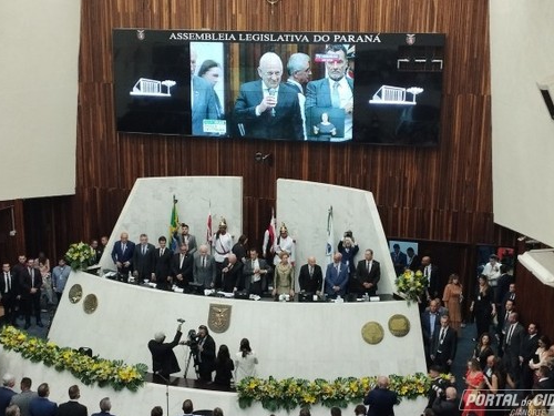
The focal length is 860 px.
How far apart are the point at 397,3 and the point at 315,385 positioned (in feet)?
26.8

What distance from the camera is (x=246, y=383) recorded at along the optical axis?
12959 millimetres

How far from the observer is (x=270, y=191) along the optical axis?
1886 cm

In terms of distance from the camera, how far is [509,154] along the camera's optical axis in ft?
52.5

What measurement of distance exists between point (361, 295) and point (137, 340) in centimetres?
393

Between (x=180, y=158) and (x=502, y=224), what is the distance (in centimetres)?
718

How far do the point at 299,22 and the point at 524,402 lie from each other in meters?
9.07

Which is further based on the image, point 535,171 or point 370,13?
point 370,13

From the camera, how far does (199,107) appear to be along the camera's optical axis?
1859 centimetres

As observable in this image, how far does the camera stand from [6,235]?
759 inches

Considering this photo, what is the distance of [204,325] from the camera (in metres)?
14.0

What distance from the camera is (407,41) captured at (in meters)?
17.1

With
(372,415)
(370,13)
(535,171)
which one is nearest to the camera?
(372,415)

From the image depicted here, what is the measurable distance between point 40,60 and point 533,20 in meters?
10.4

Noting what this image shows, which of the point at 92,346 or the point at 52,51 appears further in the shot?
the point at 52,51

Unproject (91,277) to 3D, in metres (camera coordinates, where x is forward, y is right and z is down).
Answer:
(15.76, -3.41, 1.28)

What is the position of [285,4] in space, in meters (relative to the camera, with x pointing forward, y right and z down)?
(17.92, 0.17, -4.23)

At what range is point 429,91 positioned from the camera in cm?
1719

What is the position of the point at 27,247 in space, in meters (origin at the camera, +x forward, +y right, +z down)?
(20.25, -5.90, 0.94)

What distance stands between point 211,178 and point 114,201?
3.04 meters

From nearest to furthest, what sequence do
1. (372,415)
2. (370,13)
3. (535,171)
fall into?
(372,415), (535,171), (370,13)

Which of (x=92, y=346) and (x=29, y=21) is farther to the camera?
(x=29, y=21)

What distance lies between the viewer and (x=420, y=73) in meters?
17.1
